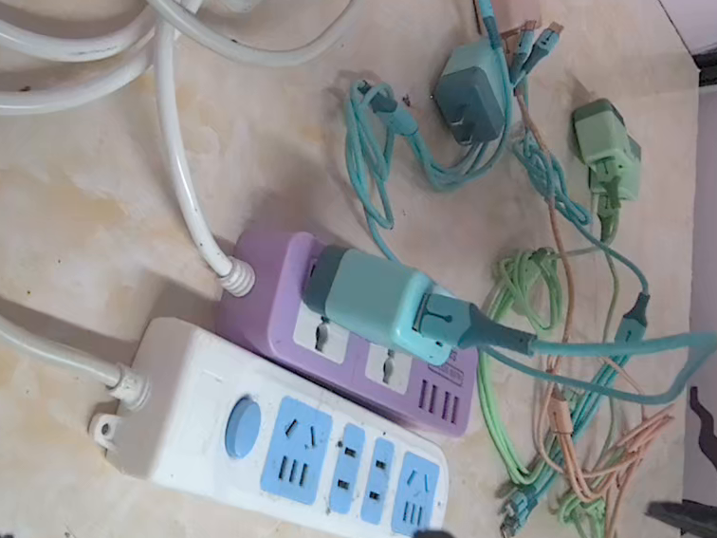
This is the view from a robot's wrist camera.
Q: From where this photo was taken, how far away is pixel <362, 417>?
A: 29.5 centimeters.
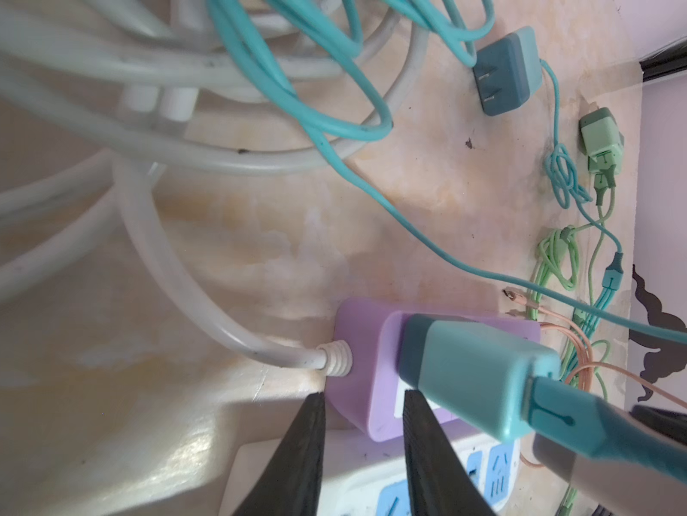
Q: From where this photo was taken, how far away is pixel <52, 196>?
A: 7.3 centimeters.
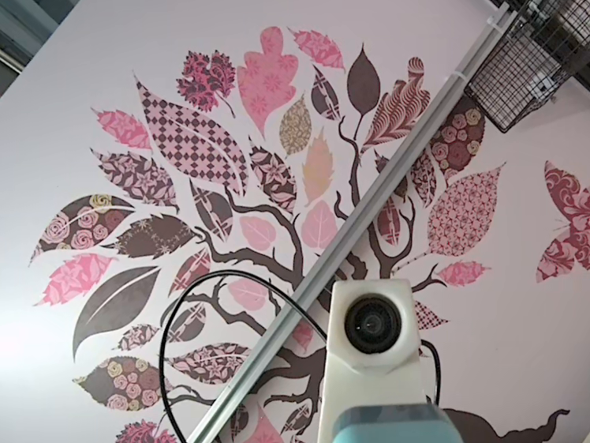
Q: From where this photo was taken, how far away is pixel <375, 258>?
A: 79.2 centimeters.
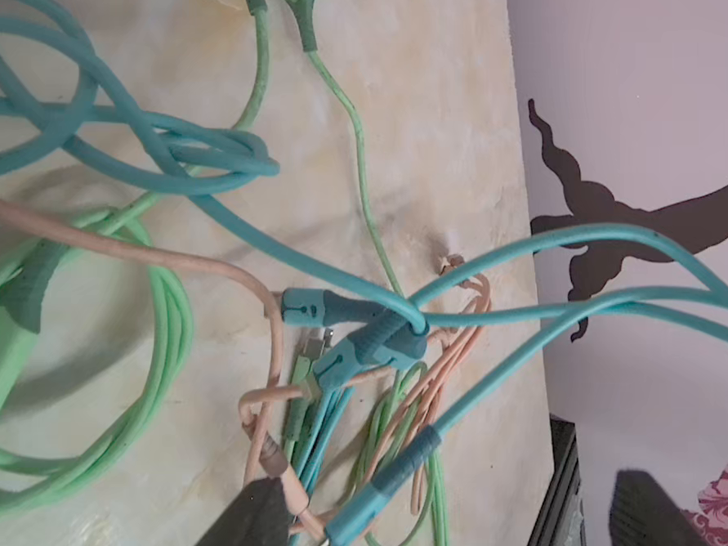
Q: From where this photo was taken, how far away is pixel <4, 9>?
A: 14.9 centimeters.
